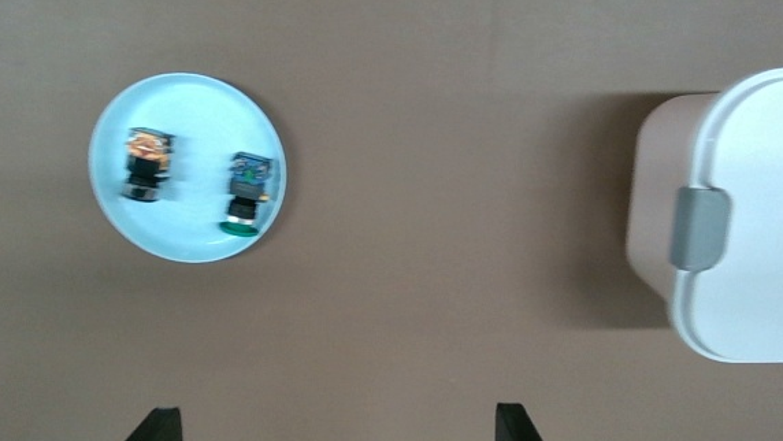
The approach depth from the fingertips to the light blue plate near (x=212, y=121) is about 36.0 cm.
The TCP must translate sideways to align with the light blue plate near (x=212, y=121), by 14.9 cm left.
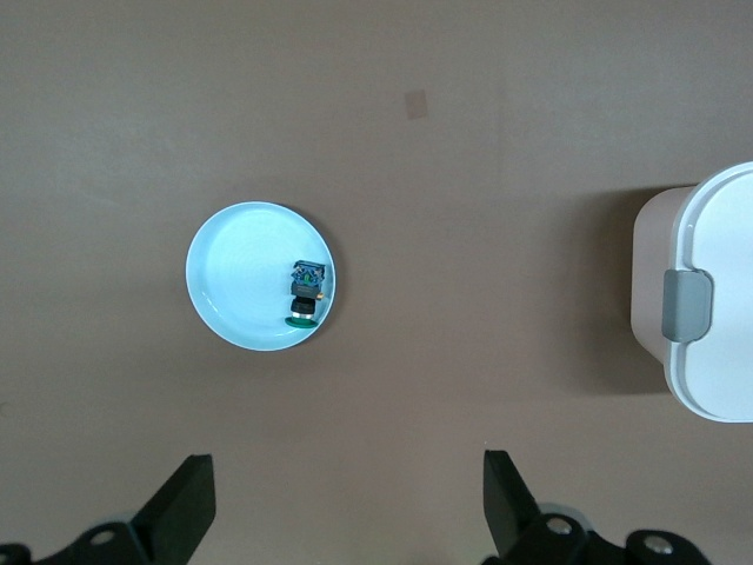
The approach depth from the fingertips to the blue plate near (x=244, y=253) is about 40.5 cm.
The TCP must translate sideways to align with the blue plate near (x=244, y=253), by 15.8 cm left.
